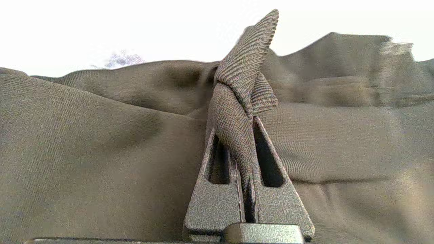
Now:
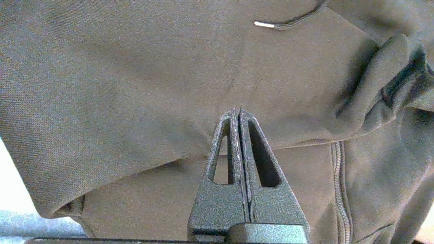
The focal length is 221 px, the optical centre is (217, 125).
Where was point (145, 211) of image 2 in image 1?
out of view
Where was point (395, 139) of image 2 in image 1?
out of view
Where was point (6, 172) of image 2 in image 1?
out of view
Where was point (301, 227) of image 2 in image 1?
on the gripper
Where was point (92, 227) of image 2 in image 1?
out of view
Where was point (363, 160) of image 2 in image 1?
out of view
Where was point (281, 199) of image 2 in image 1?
on the gripper
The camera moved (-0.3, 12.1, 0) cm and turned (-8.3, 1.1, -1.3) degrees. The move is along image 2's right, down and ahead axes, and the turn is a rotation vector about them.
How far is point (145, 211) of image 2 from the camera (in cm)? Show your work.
Same point in image 1: out of view, so can't triangulate
Estimated depth: about 16.9 cm
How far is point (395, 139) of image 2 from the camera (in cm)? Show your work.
Same point in image 1: out of view, so can't triangulate
Estimated depth: about 29.2 cm
